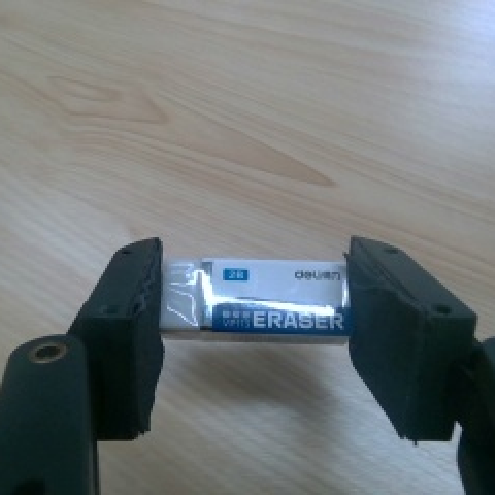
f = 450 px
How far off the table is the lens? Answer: 13.7 centimeters
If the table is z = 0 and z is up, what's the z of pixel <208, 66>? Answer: 0.0 centimeters
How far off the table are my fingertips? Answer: 3.5 centimeters
